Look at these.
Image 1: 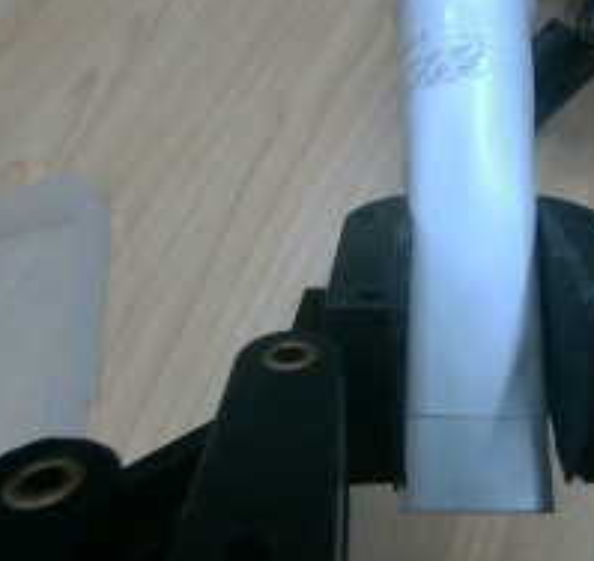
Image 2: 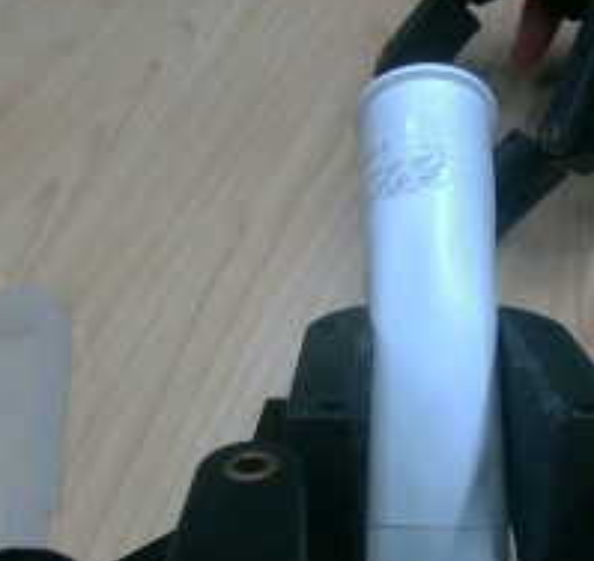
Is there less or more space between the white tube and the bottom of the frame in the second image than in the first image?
Less

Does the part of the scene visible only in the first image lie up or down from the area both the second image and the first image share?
Down

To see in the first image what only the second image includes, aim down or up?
Up

